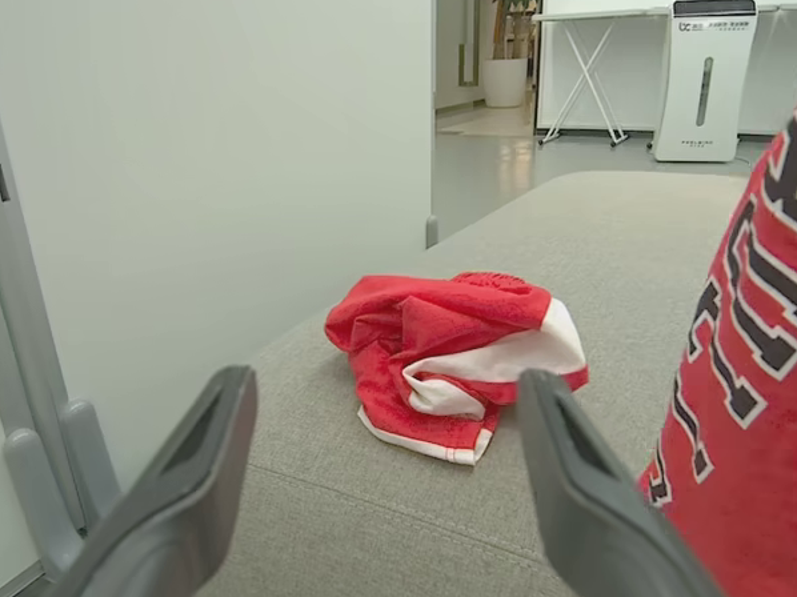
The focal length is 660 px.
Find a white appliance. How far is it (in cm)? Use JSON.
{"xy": [713, 25], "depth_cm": 238.1}
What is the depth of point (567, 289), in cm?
57.7
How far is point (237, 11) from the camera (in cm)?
79.9
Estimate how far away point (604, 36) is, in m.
3.20
